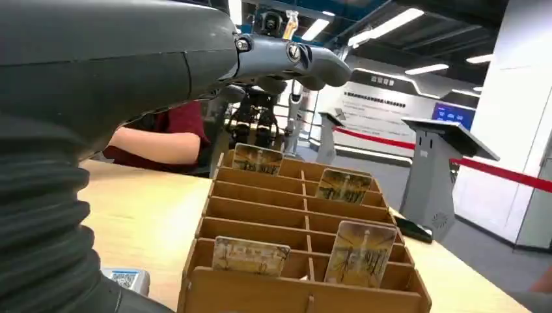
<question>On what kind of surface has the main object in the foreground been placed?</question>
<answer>It has been placed on a table with a light, wood-coloured top.</answer>
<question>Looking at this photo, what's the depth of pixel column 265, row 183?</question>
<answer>Along the camera's viewing axis, pixel column 265, row 183 is 0.300 metres out.</answer>
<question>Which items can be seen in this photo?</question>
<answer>The photo shows a wooden rack, transparent card-like items, a table, a dark robotic part, a grey stand, a red barrier band and part of a person.</answer>
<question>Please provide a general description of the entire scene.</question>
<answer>A compartmented wooden rack holding several clear, card-like items stands on a light-coloured table, with a dark robotic part extending across the left and top of the view. Behind it is an indoor space with bright ceiling lights, a grey stand with a slanted top, and a red barrier band. Part of a person in a dark red garment is visible on the left.</answer>
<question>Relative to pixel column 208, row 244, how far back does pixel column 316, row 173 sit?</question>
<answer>Along the optical axis, pixel column 316, row 173 lies beyond pixel column 208, row 244 by 0.109 metres.</answer>
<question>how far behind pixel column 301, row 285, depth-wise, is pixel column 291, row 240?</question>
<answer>Pixel column 291, row 240 sits deeper in the scene than pixel column 301, row 285, by 0.043 metres.</answer>
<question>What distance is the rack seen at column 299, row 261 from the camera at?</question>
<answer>The picture puts the rack seen at column 299, row 261 at a depth of 0.229 metres.</answer>
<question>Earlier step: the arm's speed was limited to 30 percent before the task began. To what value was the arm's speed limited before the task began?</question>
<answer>30 percent</answer>
